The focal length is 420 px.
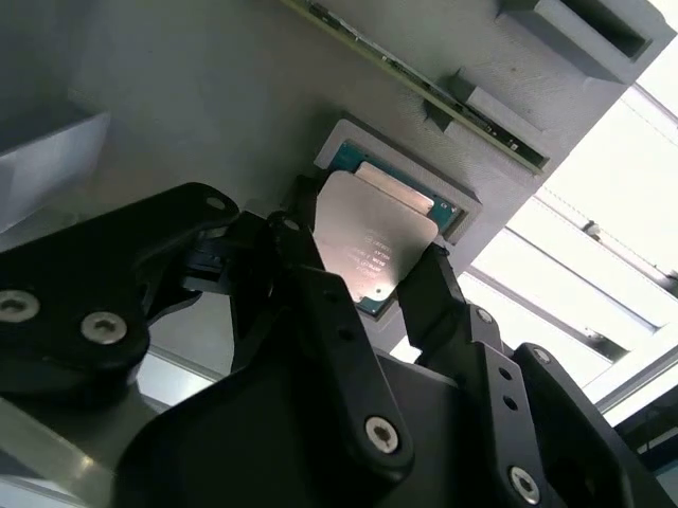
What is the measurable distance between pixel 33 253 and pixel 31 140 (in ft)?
0.204

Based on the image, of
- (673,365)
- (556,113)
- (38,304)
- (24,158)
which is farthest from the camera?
(673,365)

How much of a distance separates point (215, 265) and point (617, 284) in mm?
167

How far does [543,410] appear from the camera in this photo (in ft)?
0.325

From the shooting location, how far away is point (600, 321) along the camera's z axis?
7.38 inches

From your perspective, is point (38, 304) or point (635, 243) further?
point (635, 243)

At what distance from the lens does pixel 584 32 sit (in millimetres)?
104

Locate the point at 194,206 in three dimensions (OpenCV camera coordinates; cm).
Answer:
(-3.4, -1.1, 10.0)

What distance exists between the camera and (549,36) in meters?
0.116

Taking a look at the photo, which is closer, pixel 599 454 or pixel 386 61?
pixel 599 454

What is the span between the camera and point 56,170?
5.13 inches

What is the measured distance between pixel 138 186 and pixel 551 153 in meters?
0.139

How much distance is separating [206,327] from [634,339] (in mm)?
195

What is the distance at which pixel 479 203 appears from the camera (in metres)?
0.142

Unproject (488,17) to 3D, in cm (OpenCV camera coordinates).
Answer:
(4.5, -7.0, 12.4)

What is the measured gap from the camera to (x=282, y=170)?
149 millimetres

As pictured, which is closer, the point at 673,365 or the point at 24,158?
the point at 24,158

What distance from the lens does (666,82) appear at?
5.45 inches

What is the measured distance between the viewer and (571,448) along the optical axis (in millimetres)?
91

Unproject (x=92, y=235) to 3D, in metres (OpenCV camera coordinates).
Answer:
(-0.046, -0.003, 0.078)

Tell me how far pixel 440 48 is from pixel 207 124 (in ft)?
0.261

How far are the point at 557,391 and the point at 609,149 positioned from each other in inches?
3.84

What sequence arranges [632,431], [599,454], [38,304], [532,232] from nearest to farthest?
[38,304] → [599,454] → [532,232] → [632,431]
